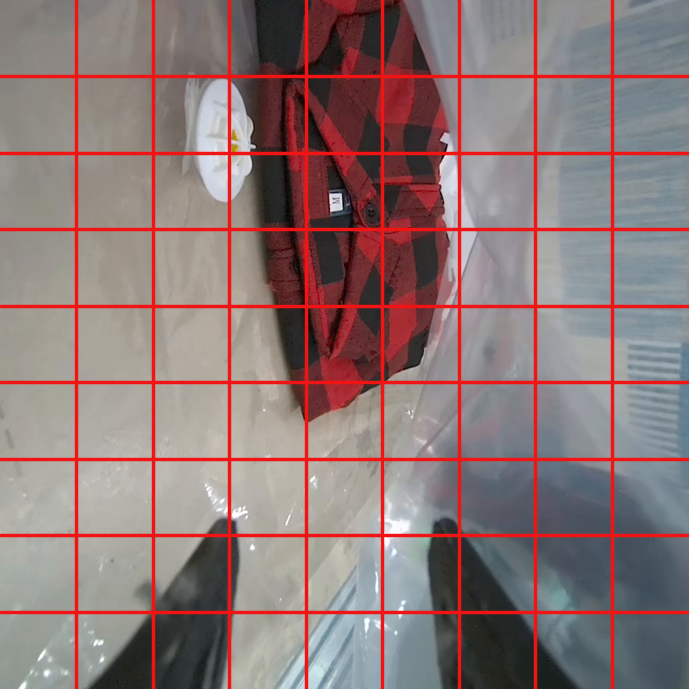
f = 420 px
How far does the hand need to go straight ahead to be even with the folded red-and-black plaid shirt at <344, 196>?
Approximately 22.0 cm.

